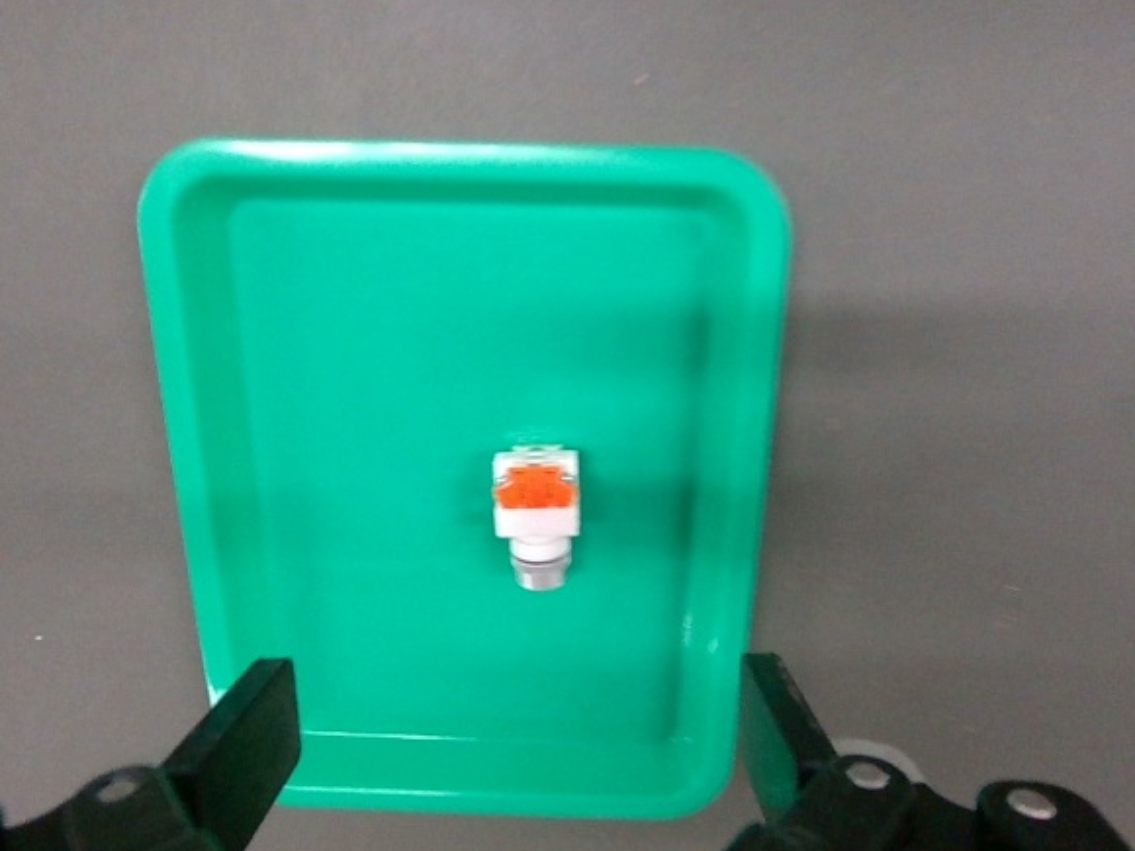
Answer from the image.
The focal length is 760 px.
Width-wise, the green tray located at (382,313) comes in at 10.3 in.
